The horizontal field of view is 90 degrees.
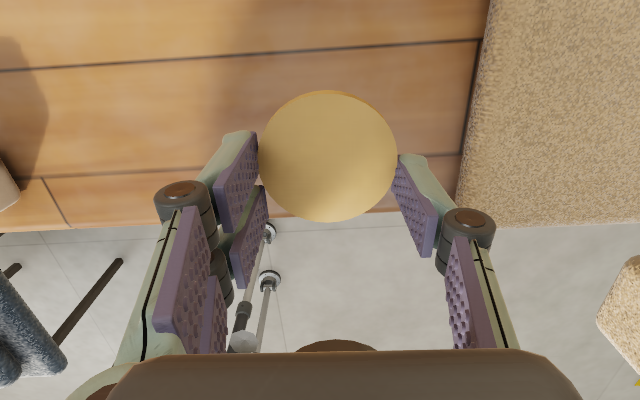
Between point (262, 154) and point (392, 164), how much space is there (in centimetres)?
5.6

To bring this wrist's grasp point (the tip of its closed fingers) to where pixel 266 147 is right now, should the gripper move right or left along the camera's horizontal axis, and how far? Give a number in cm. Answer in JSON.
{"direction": "left", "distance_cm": 2.6}

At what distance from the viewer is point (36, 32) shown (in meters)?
0.234

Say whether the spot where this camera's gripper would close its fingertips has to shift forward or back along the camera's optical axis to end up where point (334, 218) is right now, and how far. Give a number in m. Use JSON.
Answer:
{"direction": "forward", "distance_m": 0.020}

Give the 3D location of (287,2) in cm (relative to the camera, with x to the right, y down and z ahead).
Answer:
(-2.3, -13.8, 22.5)

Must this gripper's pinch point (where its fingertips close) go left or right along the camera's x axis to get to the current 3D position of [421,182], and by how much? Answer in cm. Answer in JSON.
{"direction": "right", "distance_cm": 3.4}

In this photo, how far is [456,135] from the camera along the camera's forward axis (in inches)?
10.82

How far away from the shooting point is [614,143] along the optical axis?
24.2cm

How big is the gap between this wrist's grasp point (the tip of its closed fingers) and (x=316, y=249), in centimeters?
121.9

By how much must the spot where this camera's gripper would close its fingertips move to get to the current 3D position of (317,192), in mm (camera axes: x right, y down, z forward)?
(-4, -1, 13)

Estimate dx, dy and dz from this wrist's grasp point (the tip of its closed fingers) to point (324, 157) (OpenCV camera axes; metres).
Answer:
(-0.001, -0.015, 0.004)

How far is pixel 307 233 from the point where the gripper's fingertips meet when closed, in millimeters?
1168

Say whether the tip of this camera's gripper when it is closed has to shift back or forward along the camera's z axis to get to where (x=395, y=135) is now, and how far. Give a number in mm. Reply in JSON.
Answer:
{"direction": "forward", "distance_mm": 142}

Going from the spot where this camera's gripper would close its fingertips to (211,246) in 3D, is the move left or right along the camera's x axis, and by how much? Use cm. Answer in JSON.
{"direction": "left", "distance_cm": 3.6}

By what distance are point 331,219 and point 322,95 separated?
58 millimetres

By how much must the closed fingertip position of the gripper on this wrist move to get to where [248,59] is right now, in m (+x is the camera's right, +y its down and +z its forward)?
(-0.057, -0.104, 0.111)

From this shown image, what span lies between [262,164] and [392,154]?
55 millimetres

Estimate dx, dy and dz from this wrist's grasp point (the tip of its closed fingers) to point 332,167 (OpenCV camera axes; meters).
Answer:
(0.002, -0.011, 0.006)

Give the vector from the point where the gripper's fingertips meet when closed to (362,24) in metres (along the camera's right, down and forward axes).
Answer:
(0.027, -0.124, 0.100)

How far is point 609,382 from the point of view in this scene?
72.15 inches
